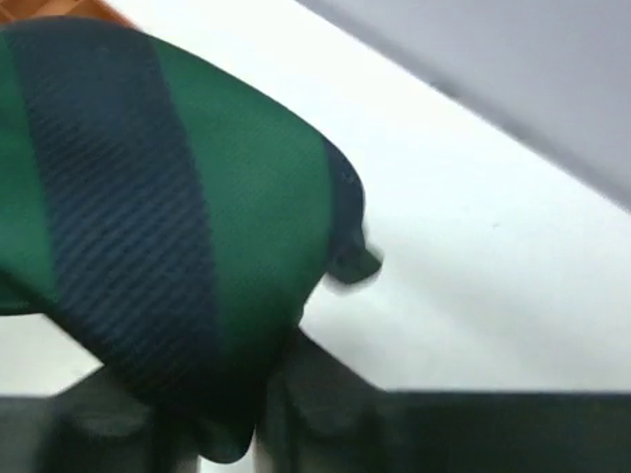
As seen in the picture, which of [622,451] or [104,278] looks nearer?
[622,451]

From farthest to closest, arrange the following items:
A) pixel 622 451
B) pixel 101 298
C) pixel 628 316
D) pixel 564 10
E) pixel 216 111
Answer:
pixel 628 316, pixel 564 10, pixel 216 111, pixel 101 298, pixel 622 451

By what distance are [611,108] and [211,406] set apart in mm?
548

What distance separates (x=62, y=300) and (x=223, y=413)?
0.030 meters

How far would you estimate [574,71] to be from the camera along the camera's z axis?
1.779ft

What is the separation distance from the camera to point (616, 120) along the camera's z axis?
55.1 centimetres

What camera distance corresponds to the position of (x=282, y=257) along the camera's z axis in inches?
3.88

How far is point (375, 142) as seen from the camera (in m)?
0.647

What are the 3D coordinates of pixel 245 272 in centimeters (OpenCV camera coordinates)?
(-1.1, 0.6, 9.3)

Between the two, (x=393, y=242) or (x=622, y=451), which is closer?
(x=622, y=451)

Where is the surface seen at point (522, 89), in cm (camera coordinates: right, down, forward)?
(19.8, -14.3, 60.0)

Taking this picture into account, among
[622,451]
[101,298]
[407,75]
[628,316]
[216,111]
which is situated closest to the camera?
[622,451]

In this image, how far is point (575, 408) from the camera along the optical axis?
36 millimetres

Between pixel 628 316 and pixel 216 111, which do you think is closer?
pixel 216 111

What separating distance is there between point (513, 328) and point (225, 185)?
0.514 meters

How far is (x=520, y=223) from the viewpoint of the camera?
1.987ft

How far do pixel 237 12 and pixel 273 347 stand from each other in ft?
2.307

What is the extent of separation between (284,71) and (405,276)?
0.921 feet

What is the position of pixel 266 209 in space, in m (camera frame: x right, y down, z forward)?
(-0.008, -0.004, 0.099)

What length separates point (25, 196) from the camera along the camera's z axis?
8.4cm

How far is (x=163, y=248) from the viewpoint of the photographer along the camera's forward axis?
0.087 meters

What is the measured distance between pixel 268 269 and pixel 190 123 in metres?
0.029

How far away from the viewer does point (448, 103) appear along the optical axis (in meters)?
0.664
